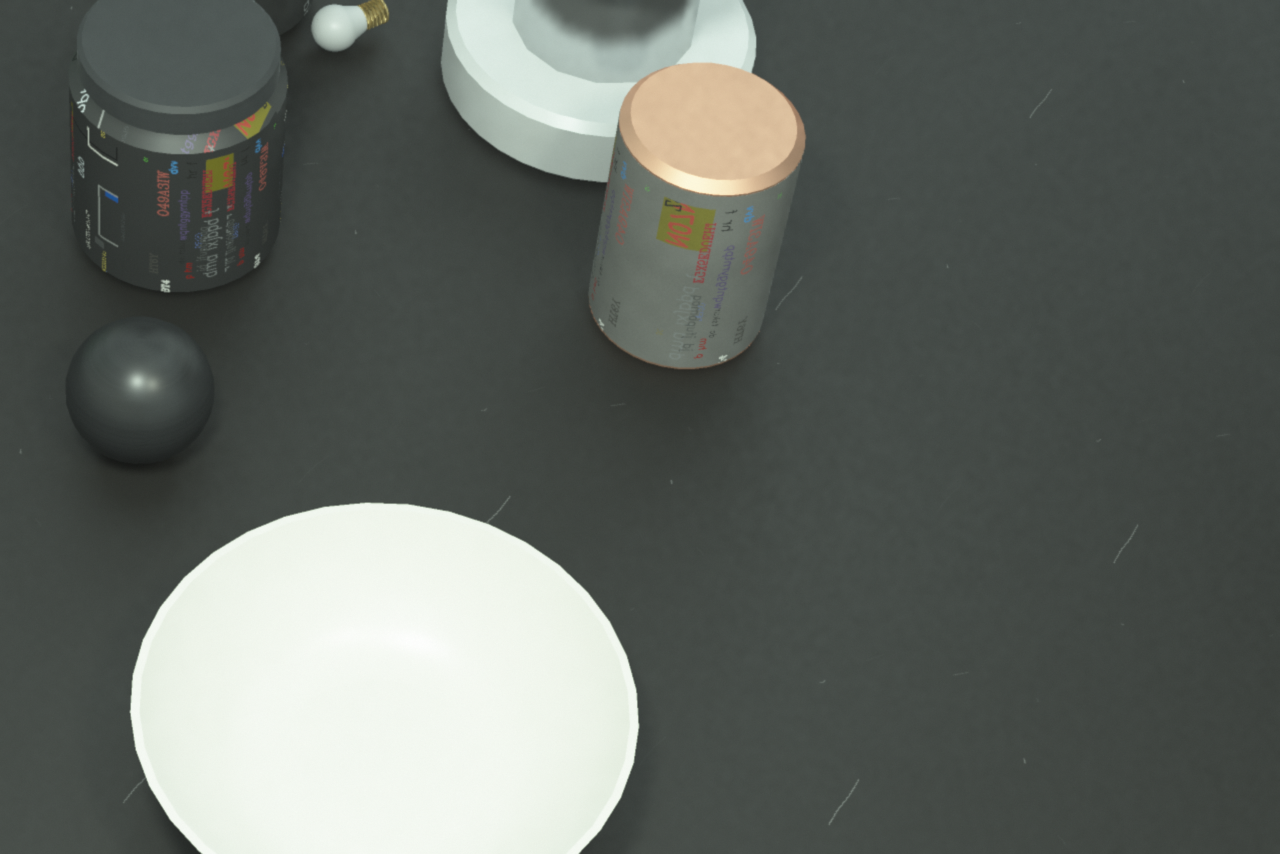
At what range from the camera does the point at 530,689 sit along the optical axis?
3.552 ft

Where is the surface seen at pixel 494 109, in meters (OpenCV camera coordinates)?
(-0.062, -0.136, 1.264)

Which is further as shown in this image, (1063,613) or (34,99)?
(34,99)

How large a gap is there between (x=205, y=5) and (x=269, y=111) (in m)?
0.05

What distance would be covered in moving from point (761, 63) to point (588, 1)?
13.2cm

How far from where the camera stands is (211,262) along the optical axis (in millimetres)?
1189

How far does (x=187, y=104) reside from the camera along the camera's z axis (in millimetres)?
1127

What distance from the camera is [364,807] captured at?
1053 mm

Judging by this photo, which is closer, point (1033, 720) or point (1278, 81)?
point (1033, 720)

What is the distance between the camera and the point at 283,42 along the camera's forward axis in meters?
1.31

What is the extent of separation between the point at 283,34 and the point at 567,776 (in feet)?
1.37

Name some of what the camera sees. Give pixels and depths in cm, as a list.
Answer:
- jar (177,140): 113.7 cm
- can (694,214): 114.0 cm

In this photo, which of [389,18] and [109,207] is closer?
[109,207]

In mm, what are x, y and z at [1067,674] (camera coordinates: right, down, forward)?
(165, 96, 1138)

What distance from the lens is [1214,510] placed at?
1203 millimetres

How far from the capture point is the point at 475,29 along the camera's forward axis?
127.9 cm

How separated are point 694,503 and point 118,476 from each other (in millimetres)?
226

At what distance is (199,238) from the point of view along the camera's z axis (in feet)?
3.86
